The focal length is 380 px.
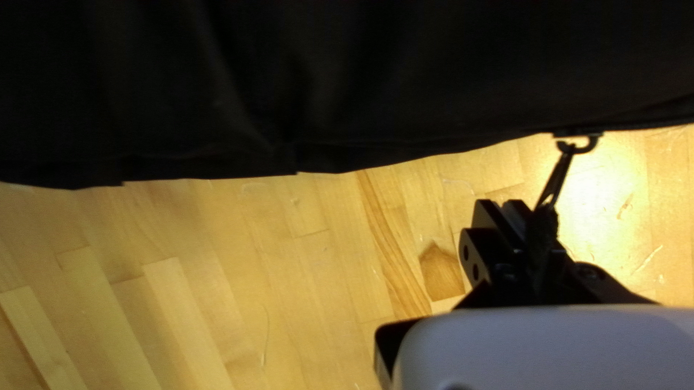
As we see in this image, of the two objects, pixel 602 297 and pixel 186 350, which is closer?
pixel 602 297

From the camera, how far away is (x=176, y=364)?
12.15 inches

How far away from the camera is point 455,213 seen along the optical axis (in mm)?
274

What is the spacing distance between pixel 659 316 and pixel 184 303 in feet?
0.967

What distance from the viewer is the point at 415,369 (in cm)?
6.8

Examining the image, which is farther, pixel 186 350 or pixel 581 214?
pixel 186 350

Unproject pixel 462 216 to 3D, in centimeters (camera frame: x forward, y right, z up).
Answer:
(27.4, 8.8, -1.0)

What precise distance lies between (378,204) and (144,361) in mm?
232

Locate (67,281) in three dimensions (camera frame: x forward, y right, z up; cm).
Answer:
(28.9, -21.3, -6.1)

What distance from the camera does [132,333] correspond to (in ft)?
0.987

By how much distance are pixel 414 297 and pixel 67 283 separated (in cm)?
26.9

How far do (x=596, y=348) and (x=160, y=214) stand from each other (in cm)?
27.5

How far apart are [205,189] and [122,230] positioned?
0.073m

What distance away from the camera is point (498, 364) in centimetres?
6.7

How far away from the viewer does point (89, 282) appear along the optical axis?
0.289 meters

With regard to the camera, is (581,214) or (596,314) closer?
(596,314)

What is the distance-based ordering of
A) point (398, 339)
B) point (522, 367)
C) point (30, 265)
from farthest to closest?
point (30, 265) > point (398, 339) > point (522, 367)

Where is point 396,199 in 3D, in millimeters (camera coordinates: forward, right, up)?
(271, 39, 2)

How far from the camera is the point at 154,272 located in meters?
0.287

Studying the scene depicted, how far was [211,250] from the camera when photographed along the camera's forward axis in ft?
0.926

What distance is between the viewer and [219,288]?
290 millimetres

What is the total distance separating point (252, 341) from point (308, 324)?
4.9 cm

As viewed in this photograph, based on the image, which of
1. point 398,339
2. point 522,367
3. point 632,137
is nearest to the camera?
point 522,367
